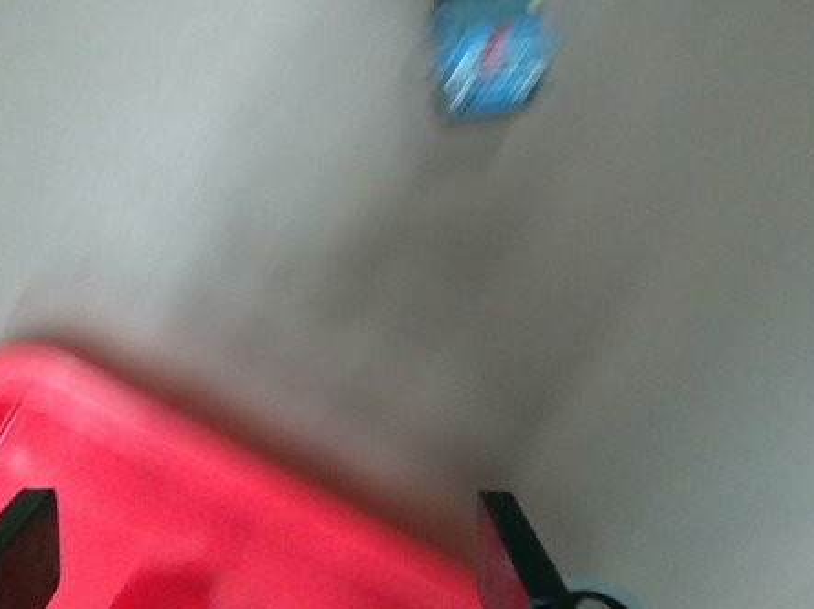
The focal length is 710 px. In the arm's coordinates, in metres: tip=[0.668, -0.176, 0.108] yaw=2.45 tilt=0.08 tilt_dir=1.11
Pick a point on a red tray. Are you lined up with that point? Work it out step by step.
Red tray: at (315, 587)
Where the gripper would land: (283, 351)
Offset right in the picture ~ 0.010 m
Offset up in the picture ~ -0.100 m
Picture right, in the arm's axes = (cos(yaw), sin(yaw)) = (cos(2.45), sin(2.45)) = (-0.770, 0.638)
Picture up, in the arm's axes = (-sin(yaw), cos(yaw)) = (-0.638, -0.770)
Move = offset right * picture right + offset up * picture up = 0.010 * (-0.770, 0.638) + (-0.100) * (-0.638, -0.770) = (0.056, 0.083) m
New position = tip + move = (0.668, -0.176) + (0.056, 0.083) = (0.724, -0.093) m
Length of the move = sqrt(0.056**2 + 0.083**2) = 0.100 m
Lined up (within 0.02 m)? 0.100 >= 0.02, so no
